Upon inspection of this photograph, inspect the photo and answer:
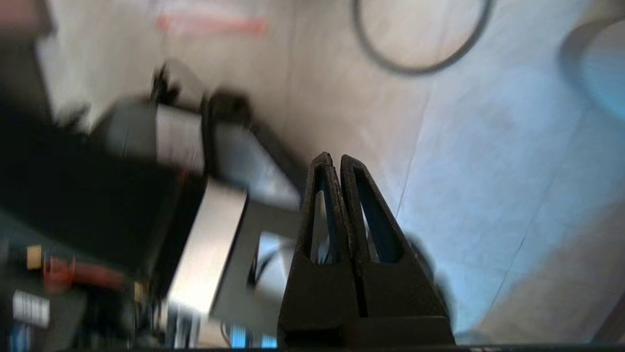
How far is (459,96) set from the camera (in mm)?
654

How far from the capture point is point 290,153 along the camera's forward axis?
791mm

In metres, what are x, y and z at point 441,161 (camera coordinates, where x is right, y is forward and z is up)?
(0.298, 0.718, 0.034)

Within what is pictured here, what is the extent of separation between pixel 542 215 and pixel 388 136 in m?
0.402

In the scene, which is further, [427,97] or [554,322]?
[554,322]

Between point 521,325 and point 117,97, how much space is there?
1257 mm

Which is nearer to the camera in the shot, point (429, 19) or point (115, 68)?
point (429, 19)

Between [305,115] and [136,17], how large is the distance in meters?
0.456

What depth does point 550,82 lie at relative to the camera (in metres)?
0.606

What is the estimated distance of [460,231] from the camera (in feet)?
2.549

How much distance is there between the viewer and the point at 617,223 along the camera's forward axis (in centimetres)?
68.5

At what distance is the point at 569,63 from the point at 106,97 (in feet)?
3.411

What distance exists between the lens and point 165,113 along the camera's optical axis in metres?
0.532

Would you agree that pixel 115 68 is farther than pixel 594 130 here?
Yes

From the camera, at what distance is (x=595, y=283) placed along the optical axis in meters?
0.753

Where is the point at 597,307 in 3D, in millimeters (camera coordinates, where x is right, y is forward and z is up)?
(726, 780, -336)

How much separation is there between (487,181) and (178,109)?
0.668 metres

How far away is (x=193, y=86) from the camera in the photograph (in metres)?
0.776

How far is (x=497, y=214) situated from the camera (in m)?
0.738

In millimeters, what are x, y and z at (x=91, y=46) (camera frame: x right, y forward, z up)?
(-549, 777, 323)

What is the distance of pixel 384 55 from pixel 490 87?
8.89 inches
